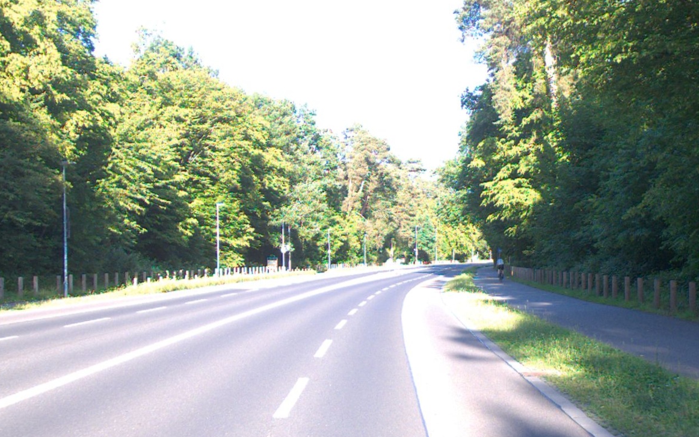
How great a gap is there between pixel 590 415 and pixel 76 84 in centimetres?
3978

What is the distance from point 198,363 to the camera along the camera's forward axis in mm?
14392

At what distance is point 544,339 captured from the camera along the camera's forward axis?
58.9 ft

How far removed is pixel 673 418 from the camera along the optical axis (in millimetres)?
9166

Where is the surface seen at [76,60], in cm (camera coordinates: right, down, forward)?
(-1219, -672, 4461)

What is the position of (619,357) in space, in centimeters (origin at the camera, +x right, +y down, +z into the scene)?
(407, 199, 1437)

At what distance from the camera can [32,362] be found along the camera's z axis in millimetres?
14493

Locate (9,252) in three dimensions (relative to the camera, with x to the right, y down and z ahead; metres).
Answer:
(-13.64, 1.32, 39.85)

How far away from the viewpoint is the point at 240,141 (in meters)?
80.3

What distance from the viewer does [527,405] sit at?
10.5m

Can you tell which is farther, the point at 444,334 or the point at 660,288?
the point at 660,288

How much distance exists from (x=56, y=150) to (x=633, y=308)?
2287 cm

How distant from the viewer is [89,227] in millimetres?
45979

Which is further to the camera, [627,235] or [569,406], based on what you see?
[627,235]

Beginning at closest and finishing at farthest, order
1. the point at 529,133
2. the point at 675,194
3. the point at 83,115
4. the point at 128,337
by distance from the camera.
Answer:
the point at 128,337, the point at 675,194, the point at 83,115, the point at 529,133

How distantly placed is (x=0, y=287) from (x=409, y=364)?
2803 cm

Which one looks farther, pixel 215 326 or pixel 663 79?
pixel 663 79

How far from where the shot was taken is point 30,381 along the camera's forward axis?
1255 cm

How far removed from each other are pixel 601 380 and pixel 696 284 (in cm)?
1336

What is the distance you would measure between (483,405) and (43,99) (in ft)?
119

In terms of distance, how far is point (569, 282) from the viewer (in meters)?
45.3

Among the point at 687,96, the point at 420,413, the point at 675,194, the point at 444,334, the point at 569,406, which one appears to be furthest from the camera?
the point at 687,96

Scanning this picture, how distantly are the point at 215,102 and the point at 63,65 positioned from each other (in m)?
39.9
